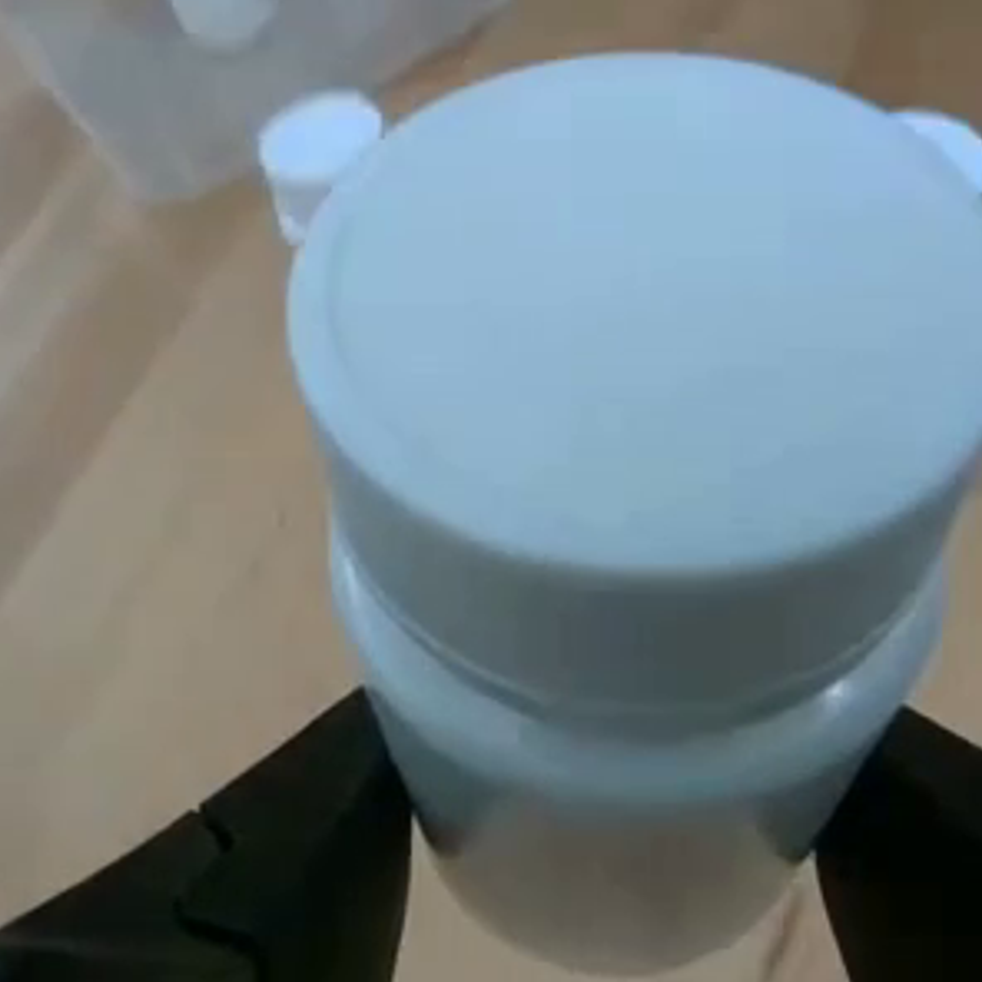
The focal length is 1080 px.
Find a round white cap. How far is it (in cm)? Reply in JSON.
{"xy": [658, 306], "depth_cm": 5.9}
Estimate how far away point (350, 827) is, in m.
0.076
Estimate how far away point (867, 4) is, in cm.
40.3
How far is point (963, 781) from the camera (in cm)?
7.8
